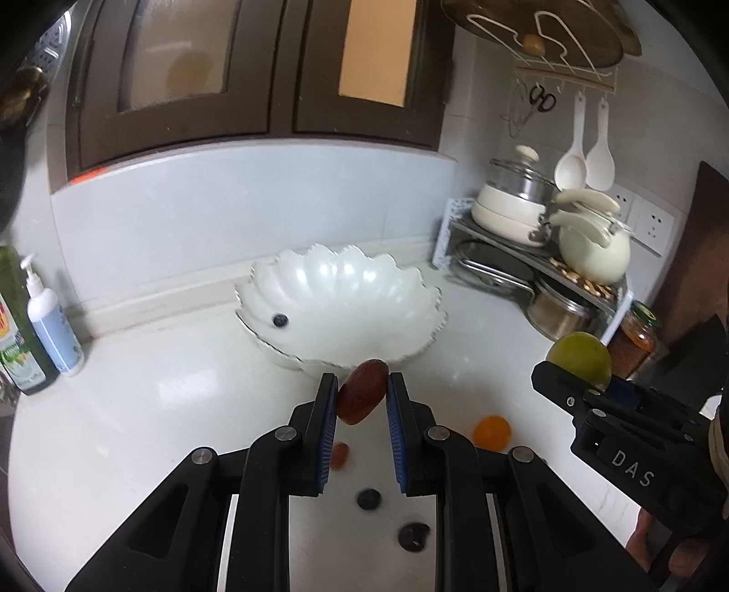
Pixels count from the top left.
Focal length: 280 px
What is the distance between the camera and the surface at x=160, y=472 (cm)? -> 19.1cm
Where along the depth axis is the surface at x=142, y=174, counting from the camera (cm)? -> 26.1cm
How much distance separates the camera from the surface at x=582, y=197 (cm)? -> 34.3cm
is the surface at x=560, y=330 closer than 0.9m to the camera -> Yes
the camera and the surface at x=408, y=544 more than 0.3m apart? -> No
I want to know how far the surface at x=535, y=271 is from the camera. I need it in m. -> 0.469m
